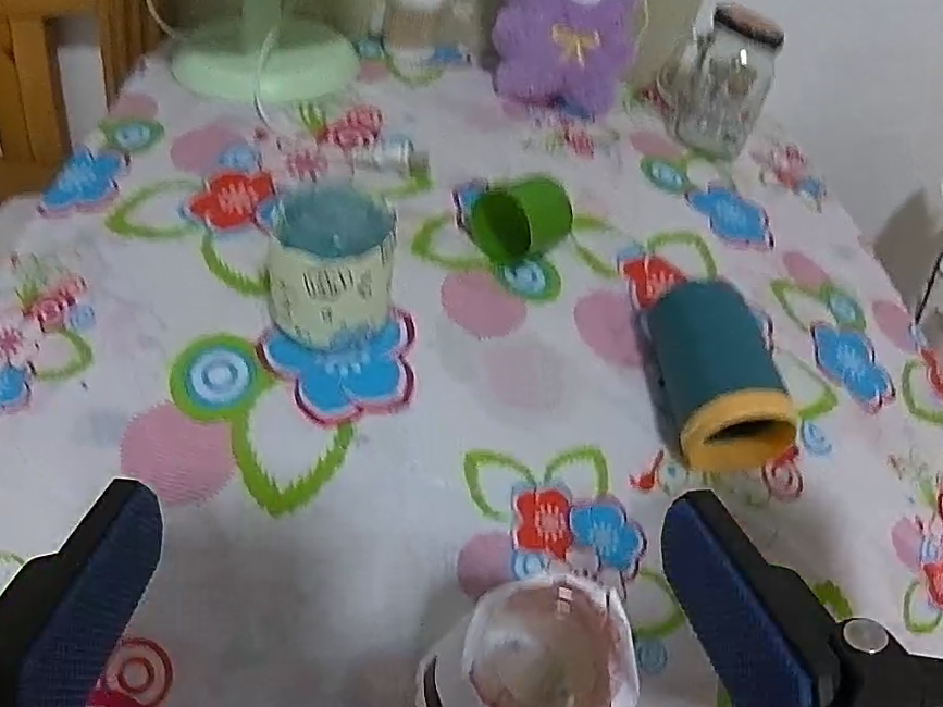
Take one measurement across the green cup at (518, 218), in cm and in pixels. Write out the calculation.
Physical span: about 6.9 cm
Opposite edges: (470, 235), (569, 202)
Apparent span = sqrt((569 - 470)^2 + (235 - 202)^2) = 104 px
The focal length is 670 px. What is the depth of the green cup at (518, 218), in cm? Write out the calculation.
Depth = focal length * physical span / apparent span = 670 * 6.9 / 104 = 44.5 cm
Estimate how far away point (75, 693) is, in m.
0.072
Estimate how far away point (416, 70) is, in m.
0.624
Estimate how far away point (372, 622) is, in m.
0.255
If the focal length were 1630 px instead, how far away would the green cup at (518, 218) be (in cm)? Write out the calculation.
Depth = focal length * physical span / apparent span = 1630 * 6.9 / 104 = 108.1 cm
